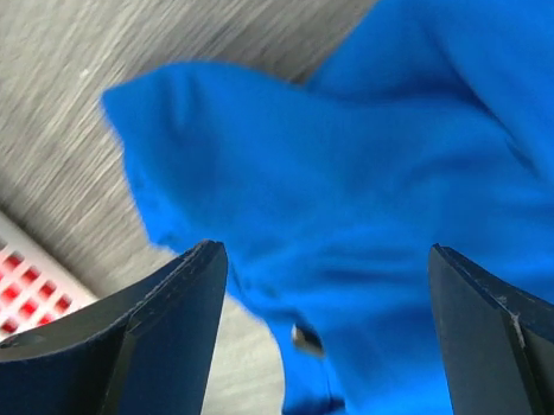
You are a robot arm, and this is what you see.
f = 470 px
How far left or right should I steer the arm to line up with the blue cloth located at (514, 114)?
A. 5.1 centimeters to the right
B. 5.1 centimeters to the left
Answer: A. 5.1 centimeters to the right
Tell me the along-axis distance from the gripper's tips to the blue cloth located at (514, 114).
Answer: 1.3 centimeters
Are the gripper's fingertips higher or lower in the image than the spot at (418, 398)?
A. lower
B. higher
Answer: B. higher
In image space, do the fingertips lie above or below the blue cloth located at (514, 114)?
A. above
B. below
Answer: B. below
